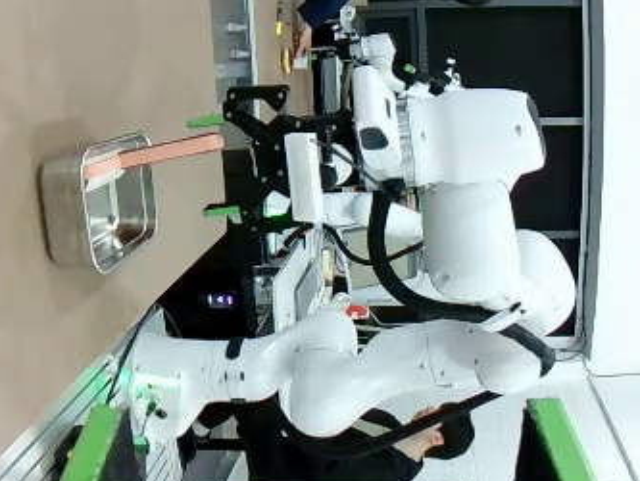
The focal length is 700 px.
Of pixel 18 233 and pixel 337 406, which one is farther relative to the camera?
pixel 337 406

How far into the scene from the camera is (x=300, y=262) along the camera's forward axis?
269.4 centimetres

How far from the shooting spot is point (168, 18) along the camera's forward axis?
1.01m

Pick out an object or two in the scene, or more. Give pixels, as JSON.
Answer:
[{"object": "pan", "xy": [100, 204]}]

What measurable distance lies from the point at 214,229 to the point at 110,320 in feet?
1.47

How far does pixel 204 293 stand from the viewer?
279.4 cm

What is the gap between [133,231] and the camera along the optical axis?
2.608ft

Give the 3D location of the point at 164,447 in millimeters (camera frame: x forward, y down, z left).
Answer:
(1305, 405, 304)

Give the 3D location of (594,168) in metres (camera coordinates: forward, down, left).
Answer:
(4.122, -0.445, -1.718)

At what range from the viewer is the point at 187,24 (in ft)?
3.59

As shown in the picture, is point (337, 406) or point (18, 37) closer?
point (18, 37)

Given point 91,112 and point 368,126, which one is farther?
point 91,112

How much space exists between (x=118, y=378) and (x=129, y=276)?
0.32 metres

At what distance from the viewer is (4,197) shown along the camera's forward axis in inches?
22.98

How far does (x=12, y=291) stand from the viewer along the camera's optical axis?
58.9cm

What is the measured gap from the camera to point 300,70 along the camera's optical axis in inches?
108.75

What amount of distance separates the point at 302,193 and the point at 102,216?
0.30 m

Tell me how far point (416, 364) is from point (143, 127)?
1.753 feet
